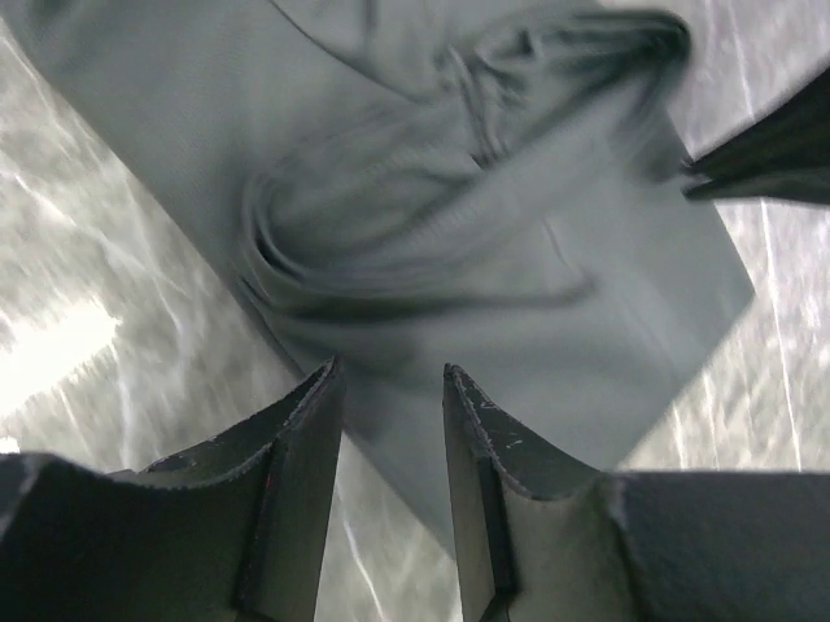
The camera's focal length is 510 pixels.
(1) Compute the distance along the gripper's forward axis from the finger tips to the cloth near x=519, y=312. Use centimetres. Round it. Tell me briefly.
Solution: Something like 6cm.
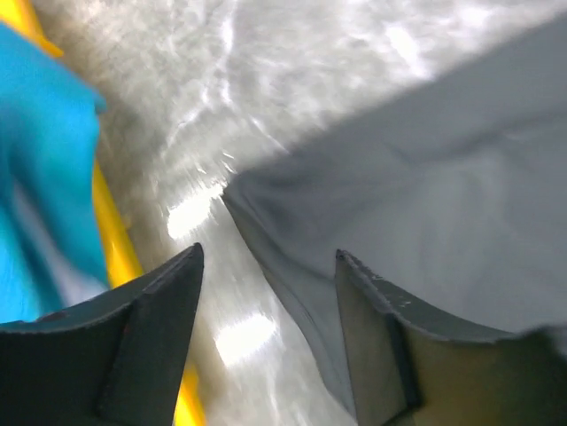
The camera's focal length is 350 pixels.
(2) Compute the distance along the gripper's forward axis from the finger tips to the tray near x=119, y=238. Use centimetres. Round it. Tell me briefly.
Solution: Something like 4cm.
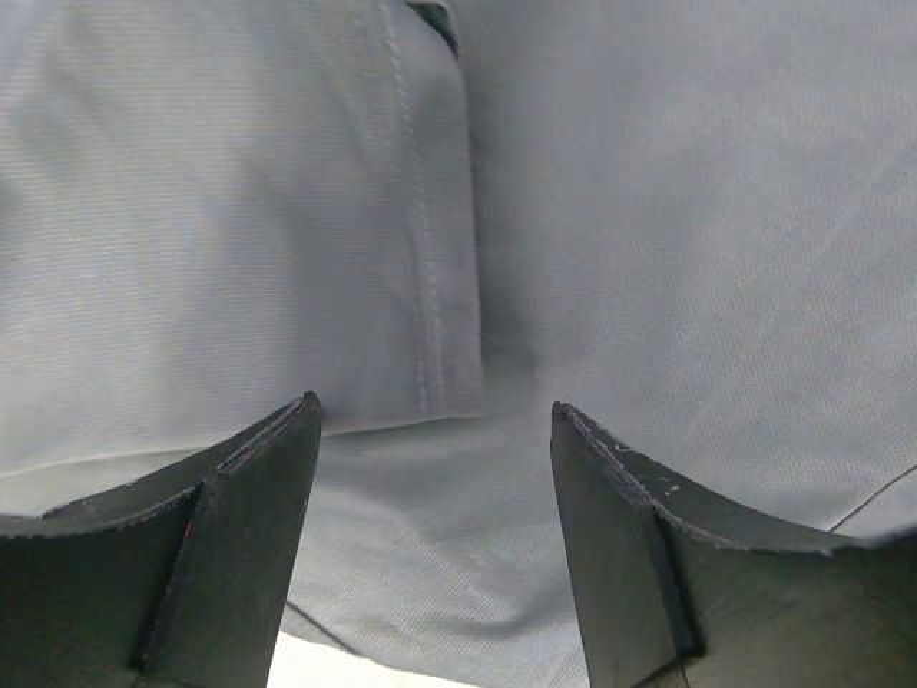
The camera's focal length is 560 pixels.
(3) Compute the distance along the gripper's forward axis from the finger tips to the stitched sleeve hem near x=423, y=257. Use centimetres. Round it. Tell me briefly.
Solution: Something like 4cm.
